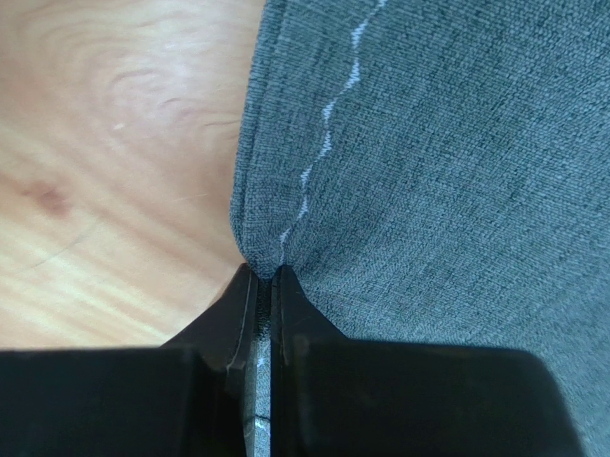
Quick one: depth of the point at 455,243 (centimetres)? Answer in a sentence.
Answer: Looking through the camera, the point at 455,243 is about 14.1 centimetres away.
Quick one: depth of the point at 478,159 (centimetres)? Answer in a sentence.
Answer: Looking through the camera, the point at 478,159 is about 12.9 centimetres away.
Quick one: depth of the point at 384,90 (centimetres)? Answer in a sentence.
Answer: Looking through the camera, the point at 384,90 is about 11.8 centimetres away.
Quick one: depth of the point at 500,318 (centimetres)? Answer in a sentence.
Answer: Looking through the camera, the point at 500,318 is about 15.7 centimetres away.
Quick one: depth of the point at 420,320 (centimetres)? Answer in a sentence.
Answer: Looking through the camera, the point at 420,320 is about 15.6 centimetres away.
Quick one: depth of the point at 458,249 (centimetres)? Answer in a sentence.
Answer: Looking through the camera, the point at 458,249 is about 14.2 centimetres away.
